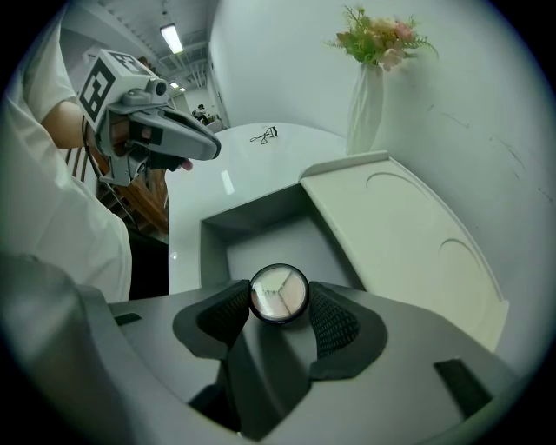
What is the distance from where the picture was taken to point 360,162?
0.135 meters

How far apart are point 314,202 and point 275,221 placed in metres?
0.071

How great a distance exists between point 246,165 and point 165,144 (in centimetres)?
23.2

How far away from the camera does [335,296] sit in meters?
0.076

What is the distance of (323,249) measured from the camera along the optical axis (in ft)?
0.484

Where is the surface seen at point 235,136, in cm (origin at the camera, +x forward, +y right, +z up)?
(49.8, -18.4, 35.9)

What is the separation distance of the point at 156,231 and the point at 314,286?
1934 mm

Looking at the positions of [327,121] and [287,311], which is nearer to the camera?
[287,311]

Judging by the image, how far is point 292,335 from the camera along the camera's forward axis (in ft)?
0.327

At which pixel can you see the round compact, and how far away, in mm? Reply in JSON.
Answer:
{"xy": [279, 288], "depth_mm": 107}

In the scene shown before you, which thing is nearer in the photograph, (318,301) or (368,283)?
(368,283)

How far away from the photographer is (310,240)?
0.515ft

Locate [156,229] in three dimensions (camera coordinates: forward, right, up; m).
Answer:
(1.272, -1.493, -0.111)

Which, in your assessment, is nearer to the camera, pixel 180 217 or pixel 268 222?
pixel 268 222

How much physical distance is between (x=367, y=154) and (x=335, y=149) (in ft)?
0.697

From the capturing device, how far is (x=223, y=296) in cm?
7.3

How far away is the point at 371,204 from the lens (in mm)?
102

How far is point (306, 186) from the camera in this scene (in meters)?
0.127
